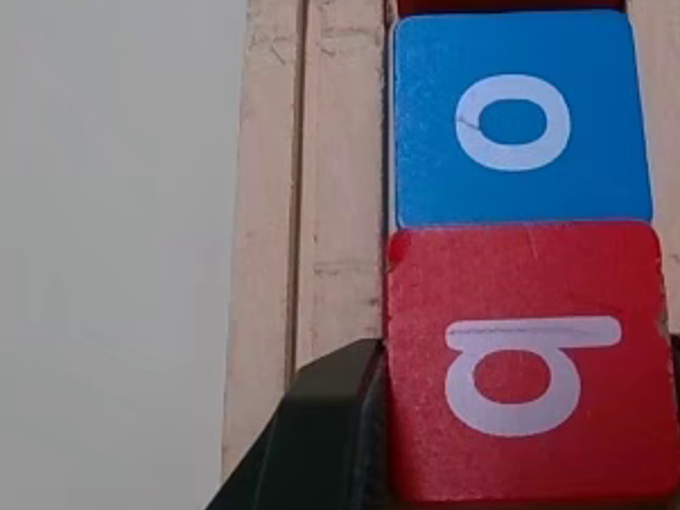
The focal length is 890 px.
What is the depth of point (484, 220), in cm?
10.2
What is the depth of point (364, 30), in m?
0.126
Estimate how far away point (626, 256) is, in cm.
9.9
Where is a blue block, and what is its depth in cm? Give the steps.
Location: (516, 104)
Opposite edges: (393, 121), (639, 114)
Size in the image = √((639 − 393)² + (121 − 114)²) = 246 px
Real size ≈ 3.0 cm
Distance from the camera = focal length × real size ÷ size in the image = 890 × 3.0 ÷ 246 = 10.9 cm
